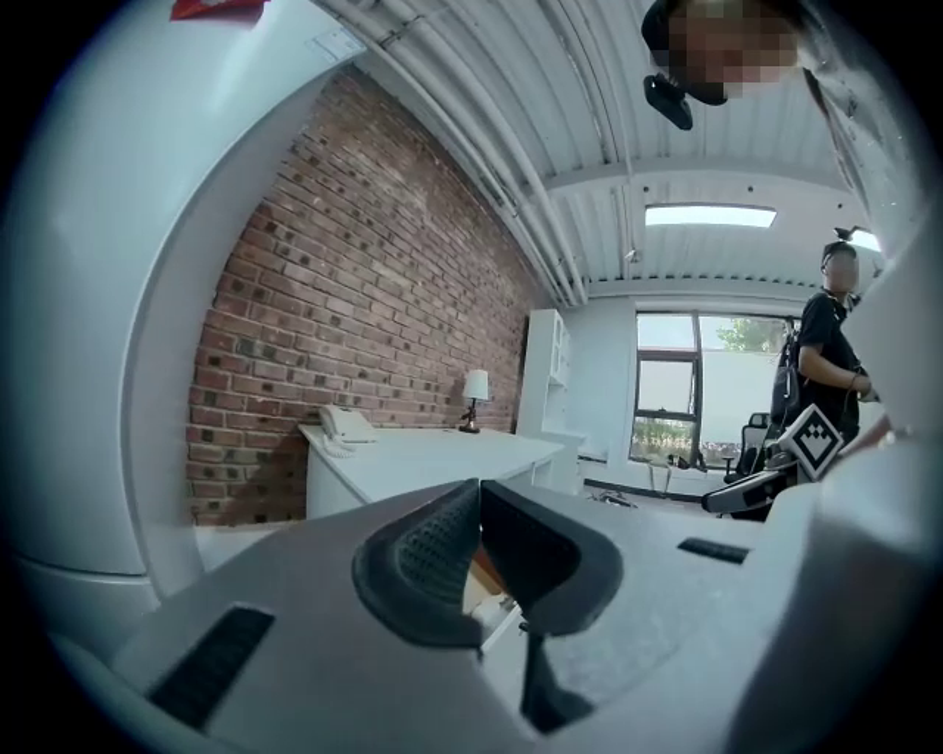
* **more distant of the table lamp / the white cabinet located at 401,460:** The table lamp
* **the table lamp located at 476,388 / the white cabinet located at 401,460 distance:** 77 cm
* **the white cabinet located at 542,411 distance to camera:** 190 cm
